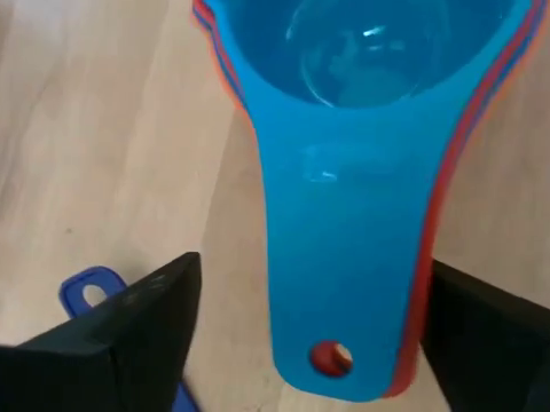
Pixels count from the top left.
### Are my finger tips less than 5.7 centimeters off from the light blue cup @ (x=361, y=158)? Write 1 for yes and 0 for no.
1

